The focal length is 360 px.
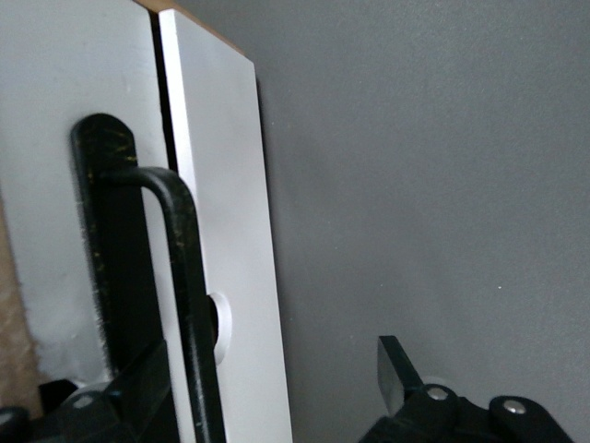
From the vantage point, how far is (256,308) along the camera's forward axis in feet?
0.812

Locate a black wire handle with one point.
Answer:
(189, 305)

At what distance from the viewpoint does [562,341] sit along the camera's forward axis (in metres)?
0.250

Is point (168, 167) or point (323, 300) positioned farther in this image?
point (323, 300)

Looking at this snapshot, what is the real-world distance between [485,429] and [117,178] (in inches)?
5.64

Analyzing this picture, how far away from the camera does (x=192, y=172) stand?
0.178 meters

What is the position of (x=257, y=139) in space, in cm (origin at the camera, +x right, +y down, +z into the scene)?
(-3.0, -6.3, 26.3)

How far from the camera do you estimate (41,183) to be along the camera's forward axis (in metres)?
0.113

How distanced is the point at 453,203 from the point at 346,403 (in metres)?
0.187

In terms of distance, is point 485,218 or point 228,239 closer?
point 228,239

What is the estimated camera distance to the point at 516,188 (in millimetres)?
242

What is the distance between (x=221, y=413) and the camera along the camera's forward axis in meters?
0.148

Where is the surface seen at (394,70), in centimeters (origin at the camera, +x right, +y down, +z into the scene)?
(6.8, -10.9, 24.9)

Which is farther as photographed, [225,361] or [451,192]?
[451,192]

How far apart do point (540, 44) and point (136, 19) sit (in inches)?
9.31

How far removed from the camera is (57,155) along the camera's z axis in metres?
0.119

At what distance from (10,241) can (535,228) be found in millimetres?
283

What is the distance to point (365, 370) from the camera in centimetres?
29.2
